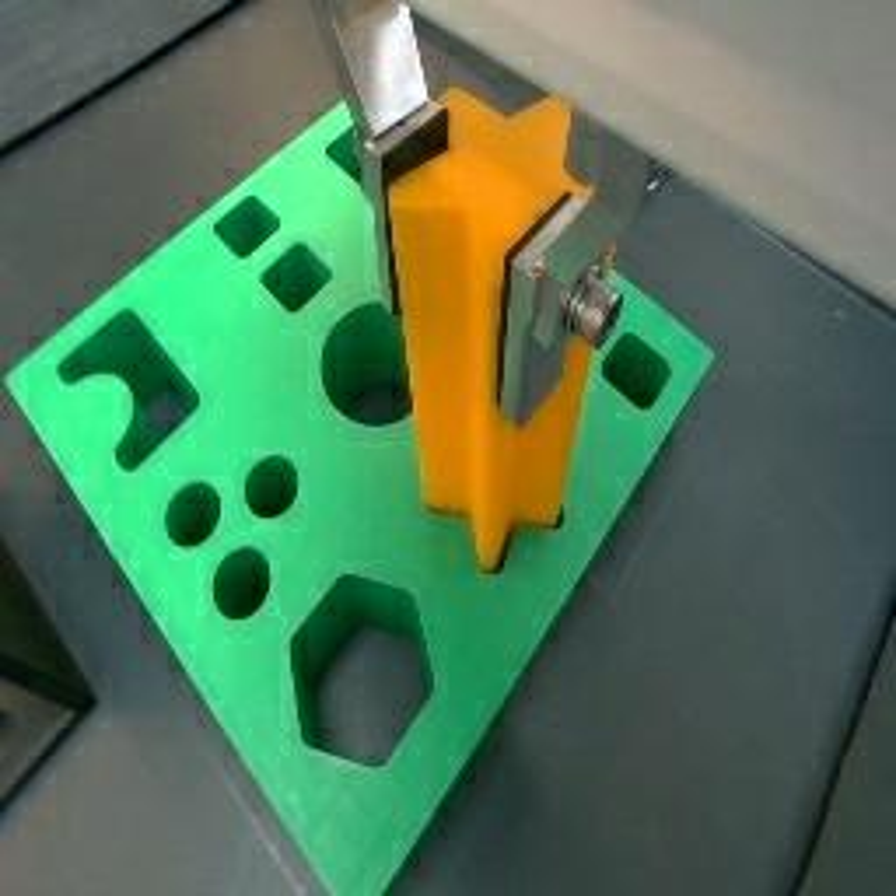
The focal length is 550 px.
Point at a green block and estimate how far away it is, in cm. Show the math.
Pixel: (201, 411)
Opposite edges: (68, 329), (546, 628)
Size in pixels = sqrt((546 - 68)**2 + (628 - 329)**2) = 564 px
Actual size ~ 24.0 cm
Depth = focal length * actual size / size in pixels = 550 * 24.0 / 564 = 23.4 cm
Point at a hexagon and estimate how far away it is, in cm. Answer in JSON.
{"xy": [362, 673], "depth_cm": 24.7}
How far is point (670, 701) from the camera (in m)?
0.244
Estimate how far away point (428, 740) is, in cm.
19.2
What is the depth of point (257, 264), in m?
0.273
